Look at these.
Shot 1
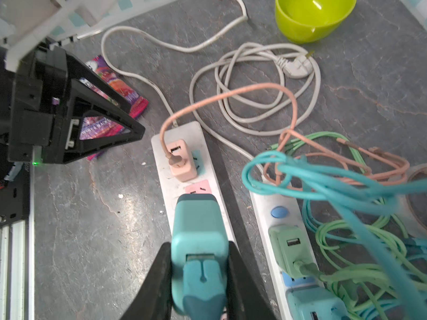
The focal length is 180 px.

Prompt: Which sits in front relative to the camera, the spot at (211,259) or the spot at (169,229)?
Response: the spot at (211,259)

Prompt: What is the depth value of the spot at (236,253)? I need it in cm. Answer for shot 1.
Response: 8.6 cm

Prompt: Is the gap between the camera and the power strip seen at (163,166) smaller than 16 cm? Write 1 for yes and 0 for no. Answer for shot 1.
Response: 0

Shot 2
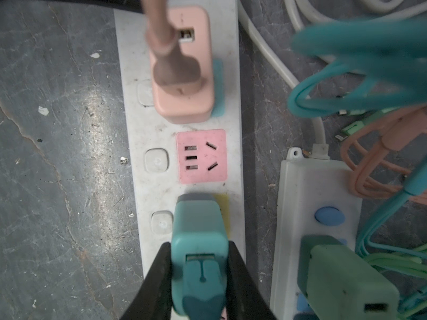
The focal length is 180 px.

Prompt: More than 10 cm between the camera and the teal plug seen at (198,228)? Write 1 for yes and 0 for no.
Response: 0

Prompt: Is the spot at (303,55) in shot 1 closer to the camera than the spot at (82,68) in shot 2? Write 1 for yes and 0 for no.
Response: 0

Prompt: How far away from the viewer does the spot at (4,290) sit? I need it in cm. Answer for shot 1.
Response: 25.2 cm

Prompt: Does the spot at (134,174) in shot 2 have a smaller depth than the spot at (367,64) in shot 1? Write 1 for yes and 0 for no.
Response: 1

